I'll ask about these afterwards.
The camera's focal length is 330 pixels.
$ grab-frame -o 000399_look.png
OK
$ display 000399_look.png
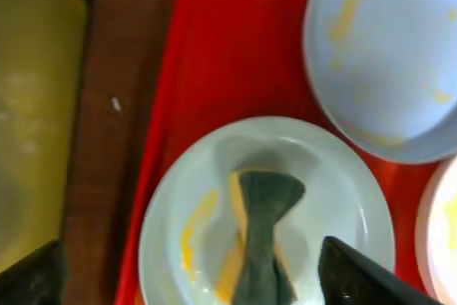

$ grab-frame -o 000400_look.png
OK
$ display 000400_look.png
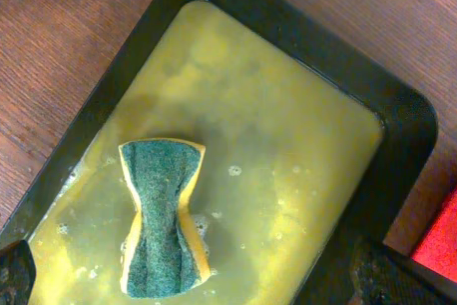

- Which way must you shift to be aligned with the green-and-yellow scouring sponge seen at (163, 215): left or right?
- left
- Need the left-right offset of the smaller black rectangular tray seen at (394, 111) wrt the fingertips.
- 13.8 centimetres to the right
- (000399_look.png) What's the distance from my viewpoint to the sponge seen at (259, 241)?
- 21.5 centimetres
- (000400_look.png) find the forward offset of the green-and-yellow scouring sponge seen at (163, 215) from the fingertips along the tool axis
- 7.7 centimetres
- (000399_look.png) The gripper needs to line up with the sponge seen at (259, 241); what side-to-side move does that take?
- 4.3 centimetres to the right
